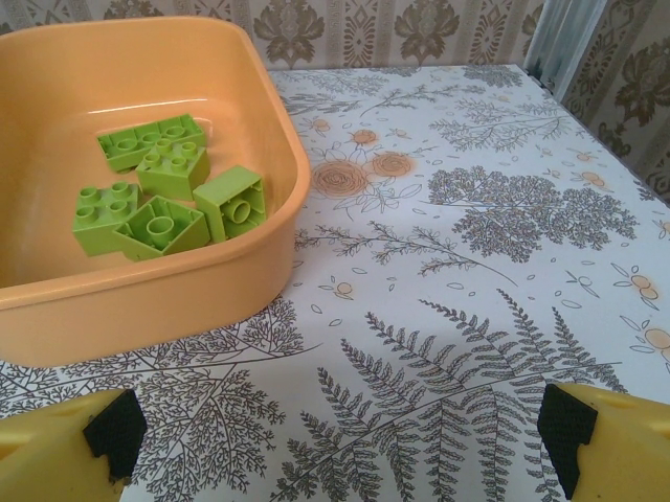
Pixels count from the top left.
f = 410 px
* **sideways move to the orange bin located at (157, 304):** Left by 6.7 centimetres
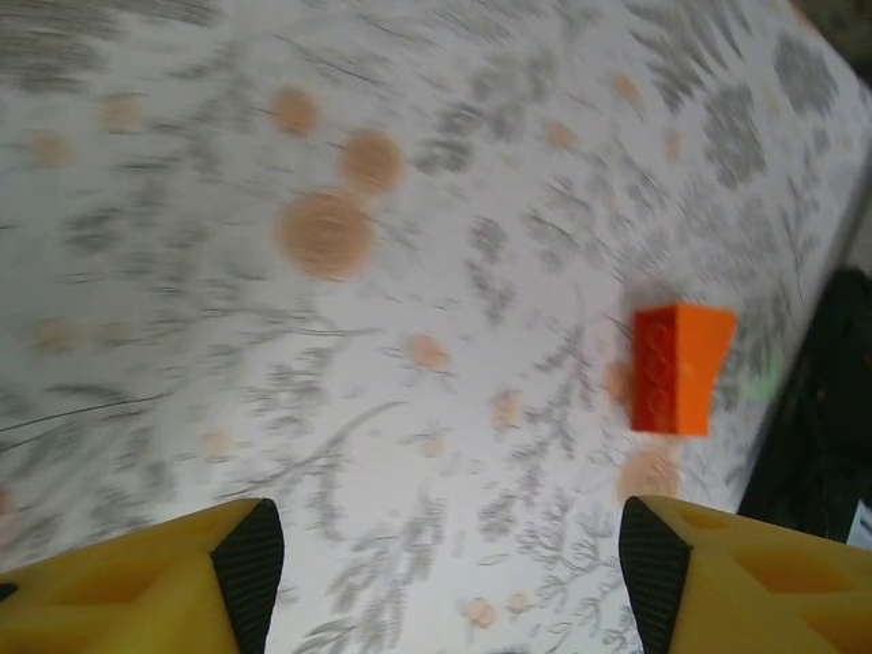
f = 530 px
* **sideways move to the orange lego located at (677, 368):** Right by 11.0 centimetres
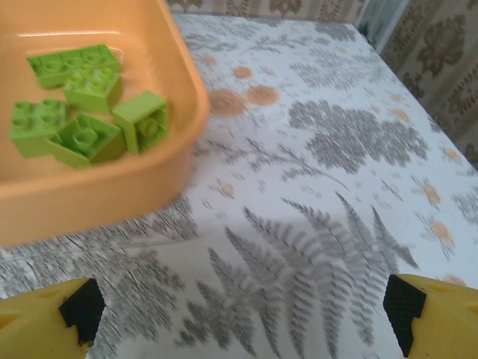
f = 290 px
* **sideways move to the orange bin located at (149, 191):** Left by 4.9 centimetres
